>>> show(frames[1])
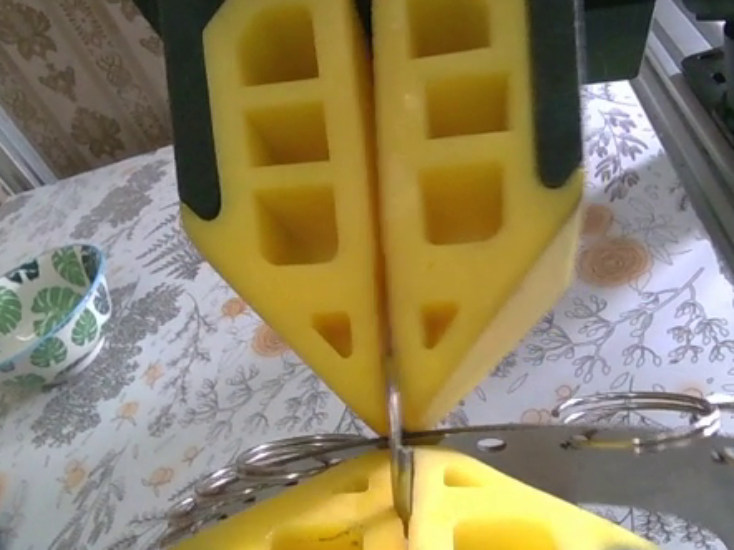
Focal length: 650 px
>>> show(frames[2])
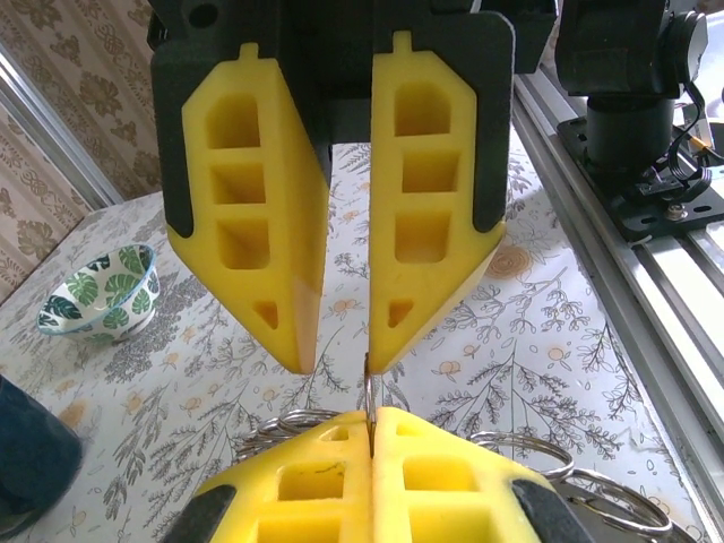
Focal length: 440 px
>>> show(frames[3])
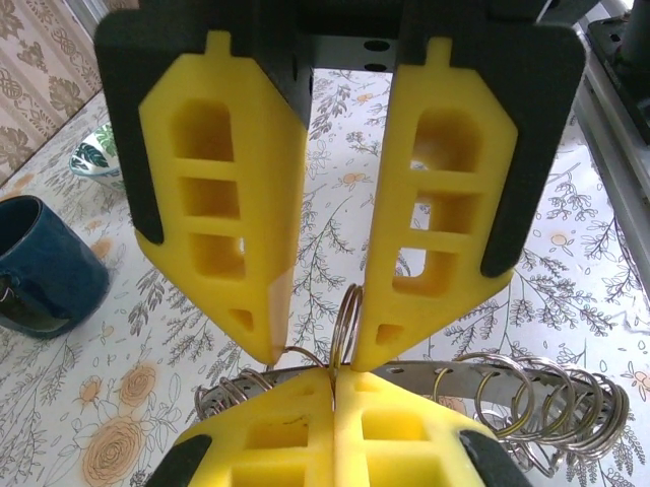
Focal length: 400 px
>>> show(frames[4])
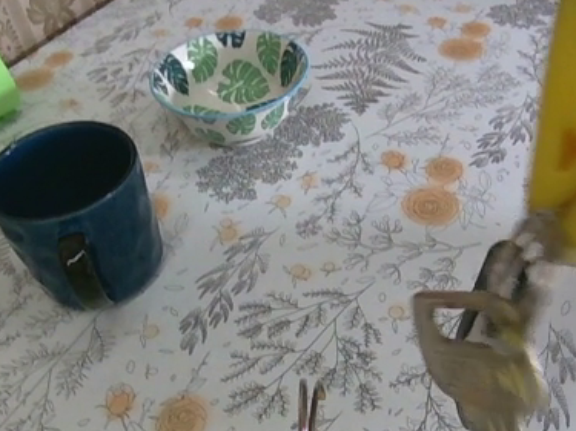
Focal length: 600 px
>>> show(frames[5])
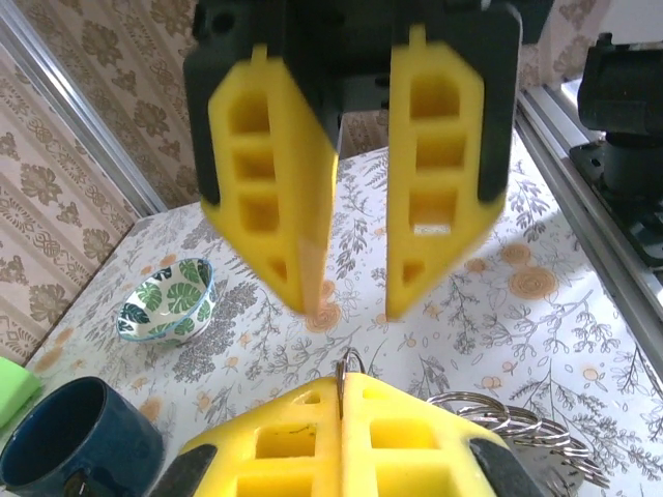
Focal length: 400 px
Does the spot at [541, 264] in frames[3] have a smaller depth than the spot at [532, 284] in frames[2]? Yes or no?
Yes.
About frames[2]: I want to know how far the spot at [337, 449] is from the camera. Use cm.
7.4
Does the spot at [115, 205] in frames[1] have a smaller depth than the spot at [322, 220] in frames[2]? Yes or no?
No.
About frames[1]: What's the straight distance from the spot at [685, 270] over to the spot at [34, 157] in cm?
78.4
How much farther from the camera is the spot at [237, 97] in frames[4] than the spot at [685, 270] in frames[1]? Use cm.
18.9
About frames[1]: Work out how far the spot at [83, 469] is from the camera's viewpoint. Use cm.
38.5
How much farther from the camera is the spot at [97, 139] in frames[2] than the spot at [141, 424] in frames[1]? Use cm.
34.9
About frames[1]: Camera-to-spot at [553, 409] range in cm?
29.3
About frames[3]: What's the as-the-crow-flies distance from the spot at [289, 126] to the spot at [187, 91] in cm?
2.7
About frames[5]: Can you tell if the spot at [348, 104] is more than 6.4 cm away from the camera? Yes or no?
Yes.
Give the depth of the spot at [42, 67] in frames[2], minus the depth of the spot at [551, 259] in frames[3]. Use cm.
41.8
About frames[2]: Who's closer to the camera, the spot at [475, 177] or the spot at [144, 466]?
spot at [475, 177]
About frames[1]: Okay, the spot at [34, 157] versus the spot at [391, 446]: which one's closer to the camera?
spot at [391, 446]
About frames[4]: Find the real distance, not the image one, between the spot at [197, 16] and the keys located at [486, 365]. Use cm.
62.0
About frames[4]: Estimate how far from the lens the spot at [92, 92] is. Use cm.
56.2
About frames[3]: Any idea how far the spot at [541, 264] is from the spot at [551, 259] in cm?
0.8
